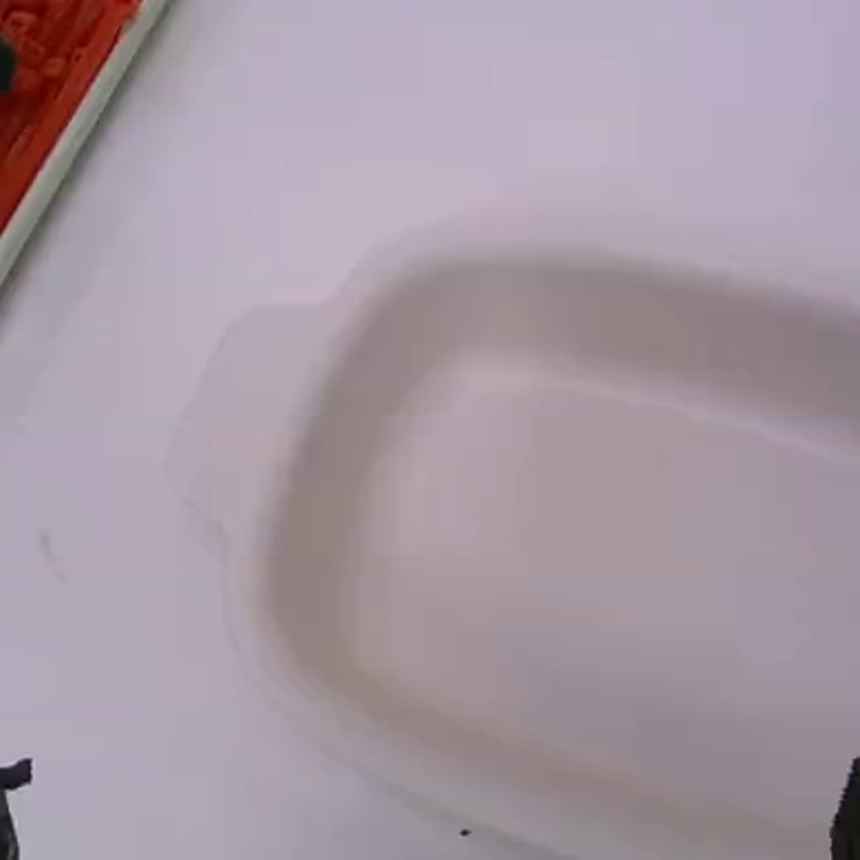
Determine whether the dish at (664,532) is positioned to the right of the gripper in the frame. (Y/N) Y
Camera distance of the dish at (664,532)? roughly 23.3 cm
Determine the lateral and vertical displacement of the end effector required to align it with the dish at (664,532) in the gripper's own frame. right 6.3 cm, down 3.8 cm
